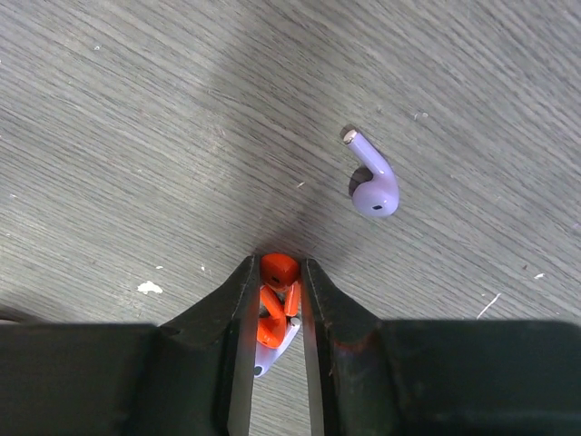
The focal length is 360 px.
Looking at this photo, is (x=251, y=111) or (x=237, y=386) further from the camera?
(x=251, y=111)

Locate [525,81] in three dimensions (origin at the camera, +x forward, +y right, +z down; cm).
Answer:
(11.6, 7.9, -4.6)

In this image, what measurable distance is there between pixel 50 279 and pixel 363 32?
159mm

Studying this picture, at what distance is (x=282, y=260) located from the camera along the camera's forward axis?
5.74 inches

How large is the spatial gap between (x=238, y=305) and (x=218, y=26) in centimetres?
8.3

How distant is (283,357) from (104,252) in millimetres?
98

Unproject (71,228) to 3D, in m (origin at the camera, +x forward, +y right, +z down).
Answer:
(0.143, -0.086, 0.003)

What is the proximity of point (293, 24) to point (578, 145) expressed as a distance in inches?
4.29

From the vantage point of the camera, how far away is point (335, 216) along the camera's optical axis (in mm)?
140

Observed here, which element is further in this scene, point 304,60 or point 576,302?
point 576,302

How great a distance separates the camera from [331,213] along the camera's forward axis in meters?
0.139

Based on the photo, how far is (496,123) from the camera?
123mm

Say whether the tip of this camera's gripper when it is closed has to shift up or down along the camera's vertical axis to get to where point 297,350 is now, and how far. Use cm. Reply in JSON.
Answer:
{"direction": "down", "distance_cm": 4.5}

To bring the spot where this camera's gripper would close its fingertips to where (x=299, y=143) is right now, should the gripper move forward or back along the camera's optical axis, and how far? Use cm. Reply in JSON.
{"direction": "back", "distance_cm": 2.3}

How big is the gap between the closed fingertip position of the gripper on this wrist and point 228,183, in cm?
4.1

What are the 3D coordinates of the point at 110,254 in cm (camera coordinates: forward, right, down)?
(14.9, -7.3, 1.4)

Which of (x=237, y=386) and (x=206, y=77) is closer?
(x=237, y=386)

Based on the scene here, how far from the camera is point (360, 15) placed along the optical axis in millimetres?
107

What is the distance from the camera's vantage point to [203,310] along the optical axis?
89 millimetres

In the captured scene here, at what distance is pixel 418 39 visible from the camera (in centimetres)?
11.0

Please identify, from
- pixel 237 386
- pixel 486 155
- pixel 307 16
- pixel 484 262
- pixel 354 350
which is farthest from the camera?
pixel 484 262

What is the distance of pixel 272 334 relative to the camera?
0.158 m

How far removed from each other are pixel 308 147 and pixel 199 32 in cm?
5.0

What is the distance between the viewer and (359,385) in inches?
1.58

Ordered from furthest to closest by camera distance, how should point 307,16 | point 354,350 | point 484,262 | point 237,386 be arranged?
point 484,262, point 307,16, point 237,386, point 354,350

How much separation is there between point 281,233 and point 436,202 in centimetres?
6.1

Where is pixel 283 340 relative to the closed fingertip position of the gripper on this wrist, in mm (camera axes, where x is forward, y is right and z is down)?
(14, 1, 36)
